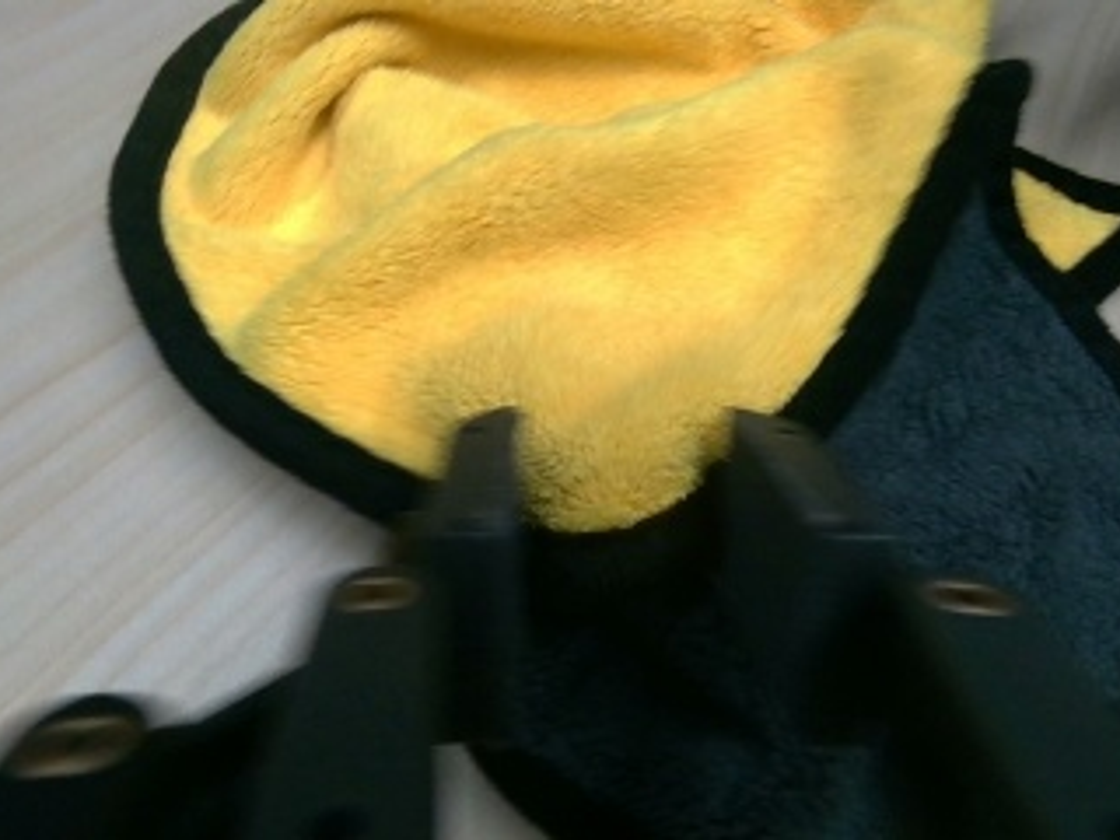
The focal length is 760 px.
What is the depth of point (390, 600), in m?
0.069
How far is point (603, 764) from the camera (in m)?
0.094
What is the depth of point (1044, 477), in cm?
14.3
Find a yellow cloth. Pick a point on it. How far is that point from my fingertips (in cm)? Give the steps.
Where the fingertips would meet: at (621, 470), depth ≈ 11.4 cm
Yellow cloth: at (537, 204), depth ≈ 13.2 cm
Forward = object depth - fingertip depth = 13.2 - 11.4 = 1.8 cm
Right of the fingertips ≈ -1.3 cm
Down from the fingertips ≈ -4.5 cm
Distance = √(forward² + right² + down²) = √(1.8² + (-1.3)² + (-4.5)²) = 5.0 cm
